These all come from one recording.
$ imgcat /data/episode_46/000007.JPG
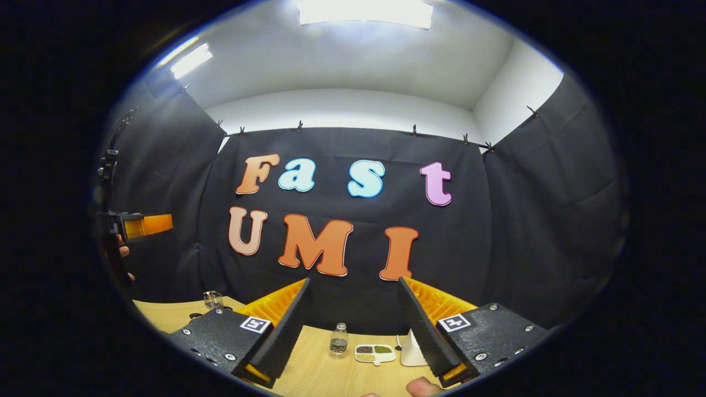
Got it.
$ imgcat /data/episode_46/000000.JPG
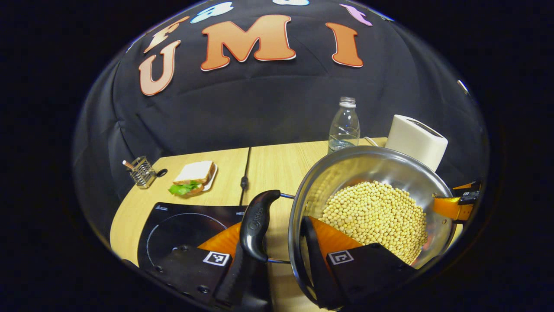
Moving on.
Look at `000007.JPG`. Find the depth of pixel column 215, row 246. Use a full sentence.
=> Seen from the camera, pixel column 215, row 246 lies at a depth of 0.709 m.
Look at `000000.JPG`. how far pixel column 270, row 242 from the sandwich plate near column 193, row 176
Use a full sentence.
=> The estimated distance from the sandwich plate near column 193, row 176 to pixel column 270, row 242 is 0.259 m.
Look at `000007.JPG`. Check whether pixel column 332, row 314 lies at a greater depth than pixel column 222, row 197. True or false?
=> False.
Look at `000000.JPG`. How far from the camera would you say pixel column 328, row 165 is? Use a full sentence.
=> The distance between the lens and pixel column 328, row 165 is 0.162 m.
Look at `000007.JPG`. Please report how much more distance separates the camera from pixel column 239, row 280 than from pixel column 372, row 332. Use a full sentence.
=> Along the optical axis, pixel column 239, row 280 is offset behind pixel column 372, row 332 by 0.116 m.
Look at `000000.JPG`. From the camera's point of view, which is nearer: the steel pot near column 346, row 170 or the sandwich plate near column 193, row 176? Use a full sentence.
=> From the camera's viewpoint, the closer of the steel pot near column 346, row 170 and the sandwich plate near column 193, row 176 is the steel pot.
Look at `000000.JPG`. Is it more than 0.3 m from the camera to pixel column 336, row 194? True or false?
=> False.
